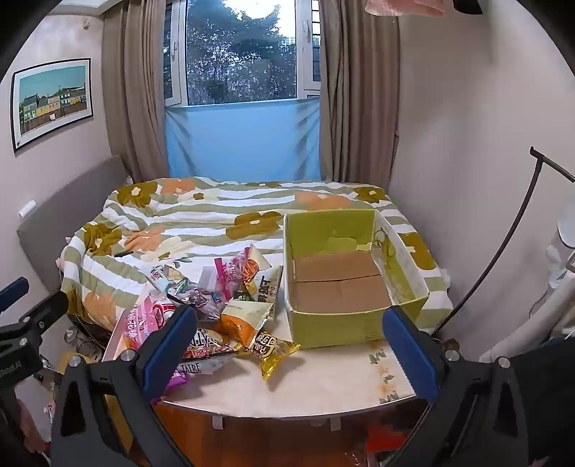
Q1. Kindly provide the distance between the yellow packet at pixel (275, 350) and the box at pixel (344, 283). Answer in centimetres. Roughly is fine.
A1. 26 cm

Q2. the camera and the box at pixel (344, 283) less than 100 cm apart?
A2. Yep

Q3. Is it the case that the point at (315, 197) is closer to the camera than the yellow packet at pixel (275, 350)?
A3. Nope

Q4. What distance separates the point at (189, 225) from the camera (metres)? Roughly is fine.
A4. 1.09 m

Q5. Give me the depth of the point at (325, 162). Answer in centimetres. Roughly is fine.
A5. 152 cm

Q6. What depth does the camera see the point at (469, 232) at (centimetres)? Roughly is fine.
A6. 73 cm

